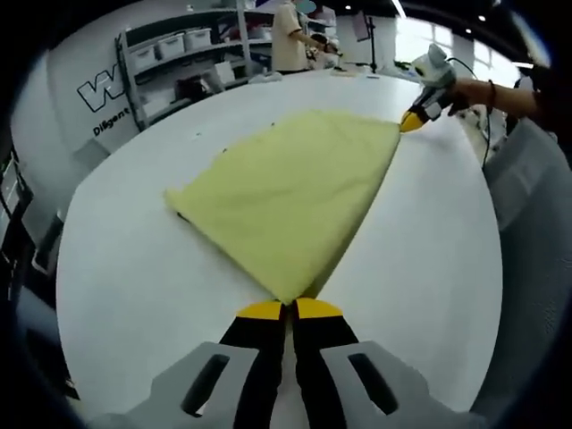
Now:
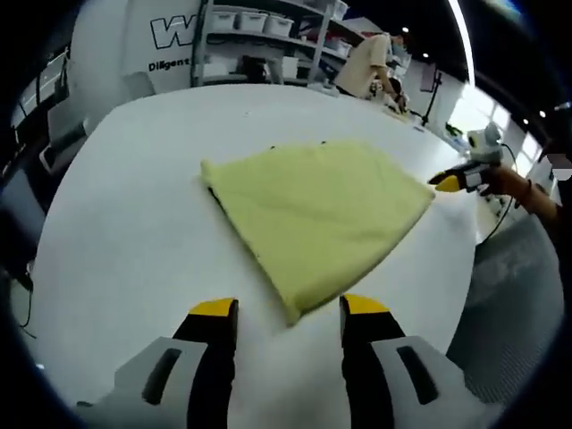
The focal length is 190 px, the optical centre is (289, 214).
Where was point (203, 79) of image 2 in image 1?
[148, 120]
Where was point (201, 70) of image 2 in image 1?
[143, 112]
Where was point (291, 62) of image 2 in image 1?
[224, 66]
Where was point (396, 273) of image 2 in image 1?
[419, 236]
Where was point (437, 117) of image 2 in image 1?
[384, 59]
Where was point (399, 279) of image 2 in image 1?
[425, 242]
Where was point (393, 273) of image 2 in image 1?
[417, 237]
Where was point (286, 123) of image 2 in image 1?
[239, 126]
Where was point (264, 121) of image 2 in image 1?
[216, 134]
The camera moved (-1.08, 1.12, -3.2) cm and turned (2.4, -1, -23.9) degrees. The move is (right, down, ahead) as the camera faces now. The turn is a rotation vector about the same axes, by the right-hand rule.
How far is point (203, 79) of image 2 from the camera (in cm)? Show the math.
In image 1: (148, 120)
Lens distortion: too large to triangulate
Estimated depth ≈ 141.0 cm
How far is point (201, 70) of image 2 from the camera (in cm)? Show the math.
In image 1: (143, 112)
Lens distortion: too large to triangulate
Estimated depth ≈ 132.4 cm
